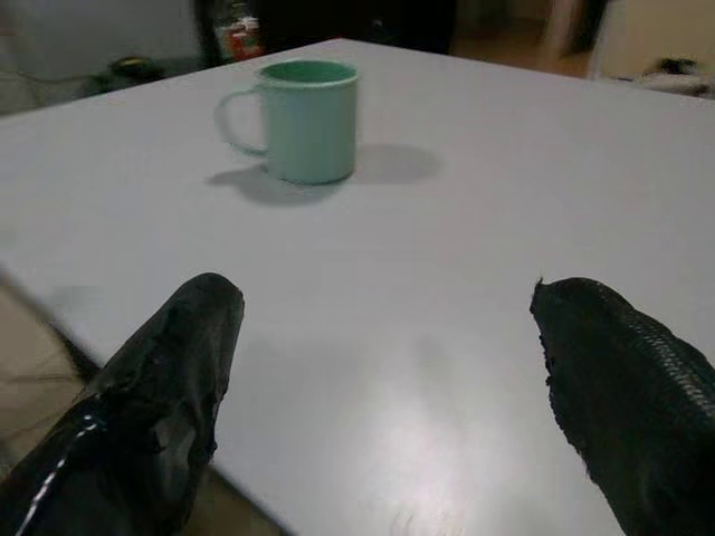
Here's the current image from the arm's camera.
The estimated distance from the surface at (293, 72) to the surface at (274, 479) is 31 cm.
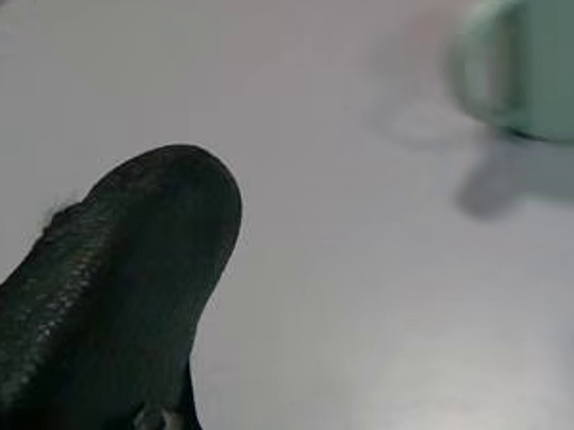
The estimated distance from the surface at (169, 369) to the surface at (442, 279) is 21 cm.
